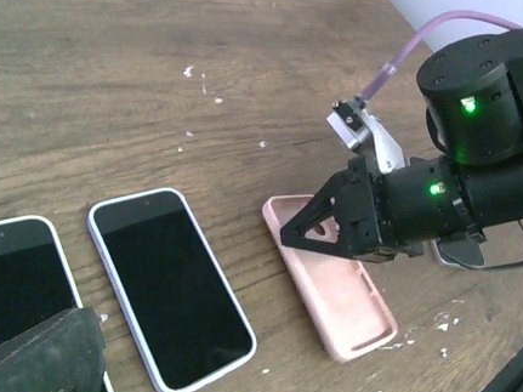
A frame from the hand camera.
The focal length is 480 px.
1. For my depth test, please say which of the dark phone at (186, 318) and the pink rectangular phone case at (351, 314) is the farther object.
The pink rectangular phone case.
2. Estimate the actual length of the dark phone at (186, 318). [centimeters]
15 cm.
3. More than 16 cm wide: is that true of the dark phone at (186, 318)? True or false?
False.
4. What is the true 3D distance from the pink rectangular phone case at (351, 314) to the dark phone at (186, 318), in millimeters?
144 mm.
